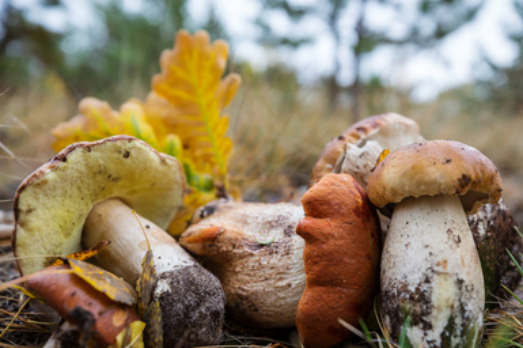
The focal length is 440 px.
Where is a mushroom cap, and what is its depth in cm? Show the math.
Position in the image: (86, 188)
Edge pixels: (14, 230), (174, 158)
Size in pixels = √((174 − 14)² + (230 − 158)²) = 175 px
Real size ≈ 9.7 cm
Distance from the camera = focal length × real size ÷ size in pixels = 440 × 9.7 ÷ 175 = 24.4 cm
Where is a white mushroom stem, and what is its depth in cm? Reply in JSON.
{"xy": [432, 275], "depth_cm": 21.5}
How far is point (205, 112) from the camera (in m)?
0.353
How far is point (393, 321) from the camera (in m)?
0.223
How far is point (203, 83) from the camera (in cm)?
34.4
